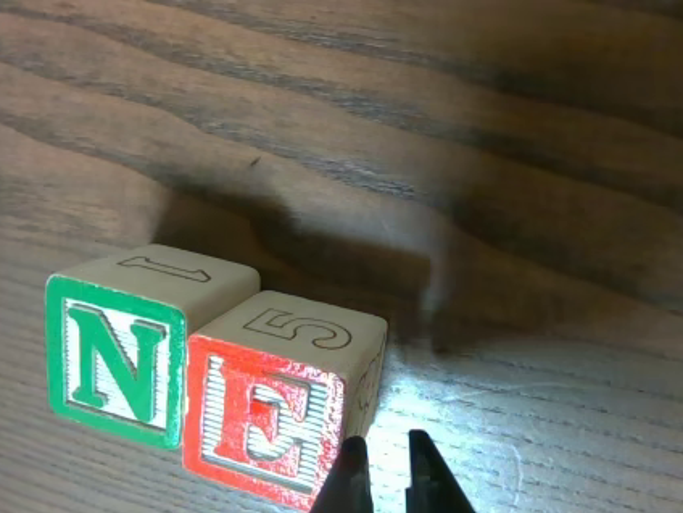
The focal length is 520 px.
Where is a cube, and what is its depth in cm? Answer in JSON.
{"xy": [287, 354], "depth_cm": 9.0}
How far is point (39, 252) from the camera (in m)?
0.131
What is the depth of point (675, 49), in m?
0.089
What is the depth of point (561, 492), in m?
0.114
